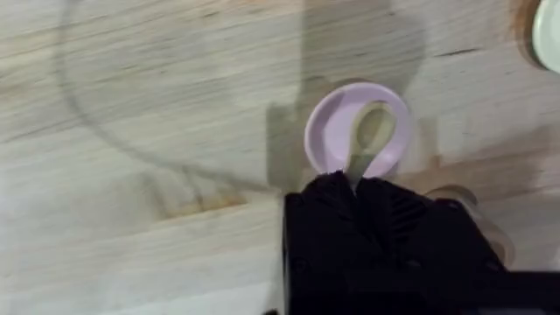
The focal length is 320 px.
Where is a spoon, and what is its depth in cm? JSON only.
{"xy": [374, 122], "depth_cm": 19.7}
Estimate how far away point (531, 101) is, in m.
0.24
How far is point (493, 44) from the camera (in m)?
0.23
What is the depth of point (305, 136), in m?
0.23
